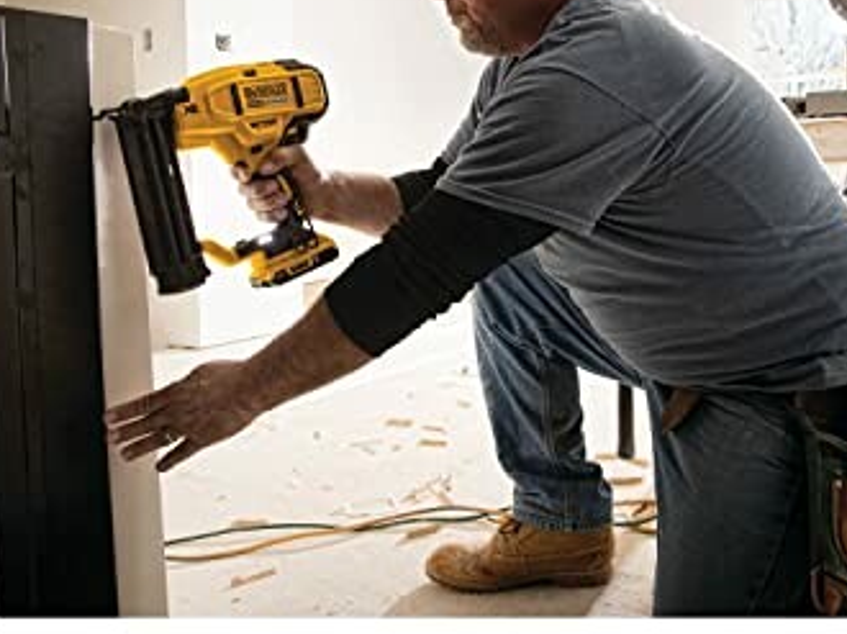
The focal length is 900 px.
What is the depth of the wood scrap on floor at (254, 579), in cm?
96.3
